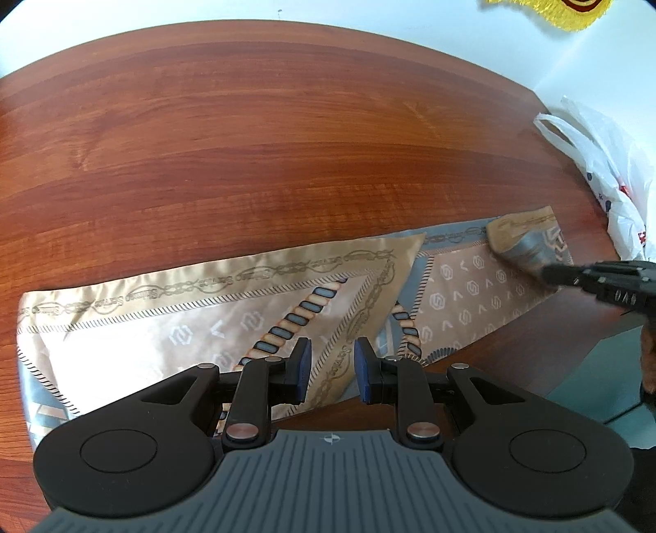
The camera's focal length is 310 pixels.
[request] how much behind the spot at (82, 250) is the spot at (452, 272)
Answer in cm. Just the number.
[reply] 11.1
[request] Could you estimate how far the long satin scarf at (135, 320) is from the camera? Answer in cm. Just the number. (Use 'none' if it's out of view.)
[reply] 19.7
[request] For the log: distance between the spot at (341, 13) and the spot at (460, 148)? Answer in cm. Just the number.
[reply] 36.3
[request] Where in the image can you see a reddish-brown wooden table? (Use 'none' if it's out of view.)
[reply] (246, 135)
